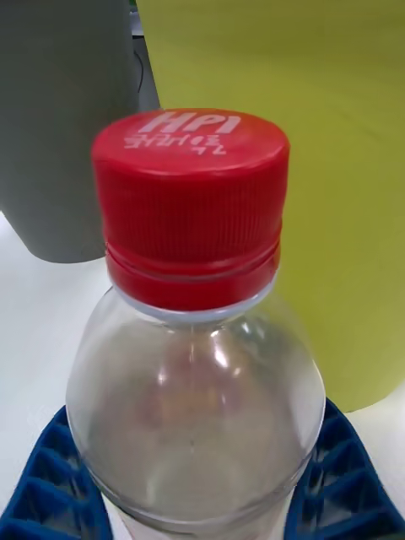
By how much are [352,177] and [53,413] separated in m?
0.250

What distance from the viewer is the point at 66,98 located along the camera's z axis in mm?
253

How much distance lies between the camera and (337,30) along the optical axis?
73mm

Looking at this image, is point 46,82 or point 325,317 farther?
point 46,82

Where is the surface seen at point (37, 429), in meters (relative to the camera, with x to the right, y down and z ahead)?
(-0.116, 0.113, 0.236)

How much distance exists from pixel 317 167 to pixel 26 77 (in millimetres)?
233

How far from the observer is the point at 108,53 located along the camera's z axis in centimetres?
25.8

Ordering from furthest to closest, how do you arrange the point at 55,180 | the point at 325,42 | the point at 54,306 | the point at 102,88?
the point at 54,306
the point at 55,180
the point at 102,88
the point at 325,42

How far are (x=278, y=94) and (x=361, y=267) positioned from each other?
2.80 inches

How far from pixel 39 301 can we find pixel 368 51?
335mm

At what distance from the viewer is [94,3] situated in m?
0.230

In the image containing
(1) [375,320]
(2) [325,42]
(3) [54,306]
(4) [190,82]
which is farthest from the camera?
(3) [54,306]

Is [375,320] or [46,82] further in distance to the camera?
[46,82]

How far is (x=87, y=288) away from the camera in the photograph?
34.0 centimetres

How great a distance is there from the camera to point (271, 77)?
0.284 feet

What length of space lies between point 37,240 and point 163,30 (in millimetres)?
306

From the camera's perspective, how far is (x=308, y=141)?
0.095m

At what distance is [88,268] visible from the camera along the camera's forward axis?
14.34 inches

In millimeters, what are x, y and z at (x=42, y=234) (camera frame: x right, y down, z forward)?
(-164, -40, 345)

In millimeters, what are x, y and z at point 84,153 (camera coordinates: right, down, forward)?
(-100, -105, 290)

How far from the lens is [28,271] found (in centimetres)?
36.8

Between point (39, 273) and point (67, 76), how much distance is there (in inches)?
8.07
